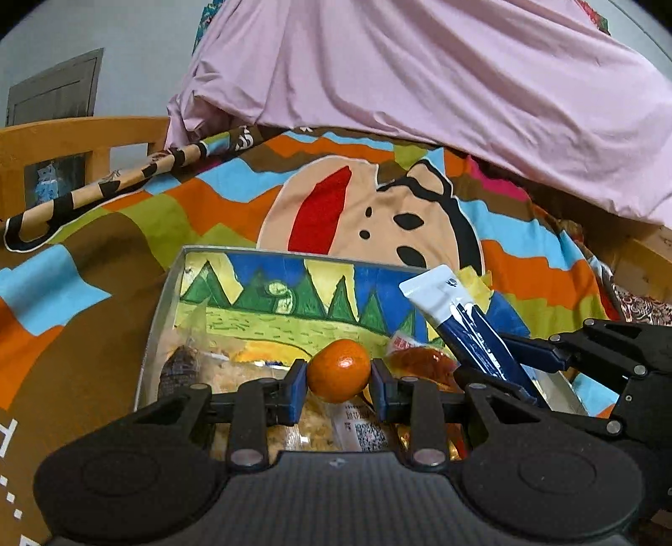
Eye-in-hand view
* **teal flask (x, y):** Not in frame
* **the tangerine span across (cm):** 3.3
* **crowded snack box position in the image:** column 168, row 294
